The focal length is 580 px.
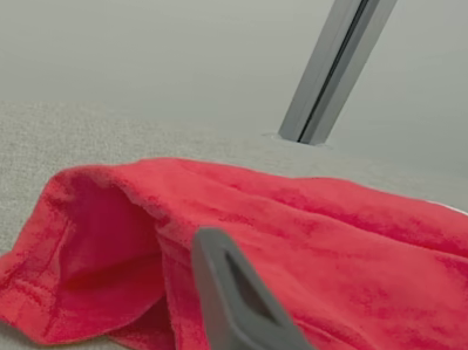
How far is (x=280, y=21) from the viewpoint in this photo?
684 mm

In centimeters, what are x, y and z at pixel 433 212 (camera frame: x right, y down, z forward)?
(8.8, 1.8, 28.4)

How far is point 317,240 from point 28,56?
0.549m

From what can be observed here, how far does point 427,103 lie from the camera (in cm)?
76.9

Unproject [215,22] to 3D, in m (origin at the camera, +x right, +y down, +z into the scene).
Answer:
(-0.023, -0.173, 0.674)

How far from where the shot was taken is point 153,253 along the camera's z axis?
0.658 feet

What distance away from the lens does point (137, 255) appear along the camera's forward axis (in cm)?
20.1

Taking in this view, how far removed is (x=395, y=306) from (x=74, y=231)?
0.115 meters

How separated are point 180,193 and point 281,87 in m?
0.557

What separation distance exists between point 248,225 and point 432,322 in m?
0.075

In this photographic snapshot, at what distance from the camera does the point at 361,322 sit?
20.5cm

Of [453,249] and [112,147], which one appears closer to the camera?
[453,249]

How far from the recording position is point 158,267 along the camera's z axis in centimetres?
20.2

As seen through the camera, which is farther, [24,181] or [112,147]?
[112,147]

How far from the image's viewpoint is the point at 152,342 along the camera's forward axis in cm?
20.7

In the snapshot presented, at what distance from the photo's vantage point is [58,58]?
66.7 centimetres

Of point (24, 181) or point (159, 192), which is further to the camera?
point (24, 181)
